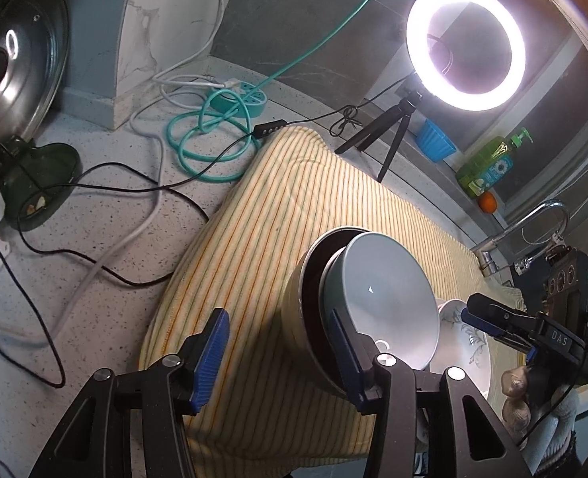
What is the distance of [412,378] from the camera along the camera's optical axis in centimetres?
6.4

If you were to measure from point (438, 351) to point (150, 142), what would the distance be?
1.590ft

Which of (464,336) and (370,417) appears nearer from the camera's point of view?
(370,417)

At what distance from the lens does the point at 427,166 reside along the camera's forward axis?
537mm

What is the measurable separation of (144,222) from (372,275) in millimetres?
217

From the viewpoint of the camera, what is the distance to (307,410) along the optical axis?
177 millimetres

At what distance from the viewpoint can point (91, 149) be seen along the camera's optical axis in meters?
0.235

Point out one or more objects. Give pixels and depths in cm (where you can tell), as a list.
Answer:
- lit ring light (465, 47)
- blue cup (436, 141): 48.6 cm
- teal power strip (241, 99)
- tabletop (98, 240): 19.2 cm
- green soap bottle (488, 163)

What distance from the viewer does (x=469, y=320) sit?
212 mm

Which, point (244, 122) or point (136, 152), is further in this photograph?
point (244, 122)

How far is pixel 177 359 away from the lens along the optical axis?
0.072 metres

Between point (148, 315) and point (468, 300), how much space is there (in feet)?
0.915

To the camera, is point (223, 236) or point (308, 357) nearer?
point (308, 357)

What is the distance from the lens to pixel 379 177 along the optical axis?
485 mm

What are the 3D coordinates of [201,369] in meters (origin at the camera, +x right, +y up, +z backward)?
(-0.032, -0.045, -0.072)

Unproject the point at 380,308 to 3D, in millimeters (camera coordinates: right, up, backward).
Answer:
(64, -50, -166)

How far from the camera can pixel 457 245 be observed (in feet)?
1.565

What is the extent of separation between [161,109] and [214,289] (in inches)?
13.27
